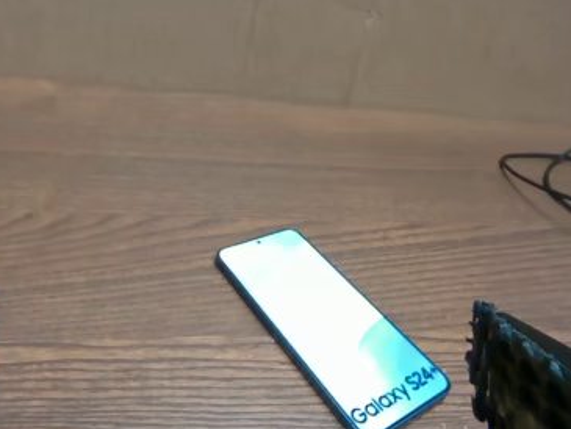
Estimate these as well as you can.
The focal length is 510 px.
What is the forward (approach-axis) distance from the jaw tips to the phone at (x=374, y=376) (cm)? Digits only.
13.6
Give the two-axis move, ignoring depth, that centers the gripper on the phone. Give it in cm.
8.2 to the right, 17.4 down
